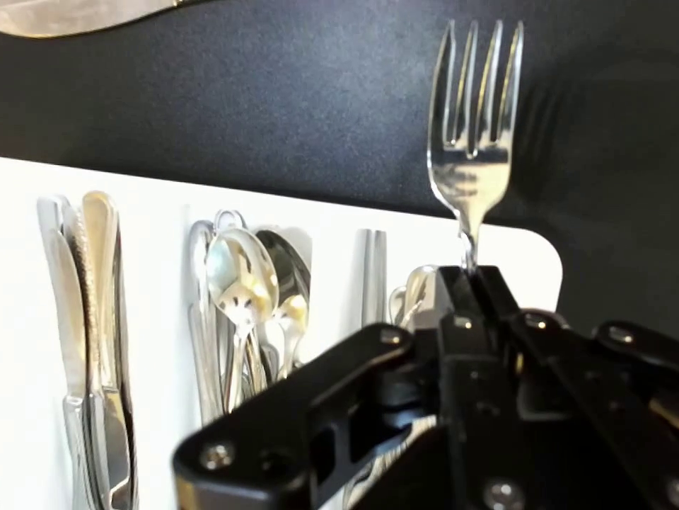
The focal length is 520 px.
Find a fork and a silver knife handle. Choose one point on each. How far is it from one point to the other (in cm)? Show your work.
Fork: at (469, 153), depth ≈ 16.7 cm
Silver knife handle: at (73, 404), depth ≈ 31.6 cm
Gap in the image plane ≈ 24.8 cm
Depth gap = 31.6 - 16.7 = 14.9 cm
Total distance = sqrt(gap in the image plane^2 + depth gap^2) = sqrt(24.8^2 + 14.9^2) = 28.9 cm
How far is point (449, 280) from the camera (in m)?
0.156
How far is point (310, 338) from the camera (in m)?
0.274
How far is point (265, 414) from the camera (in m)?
0.094
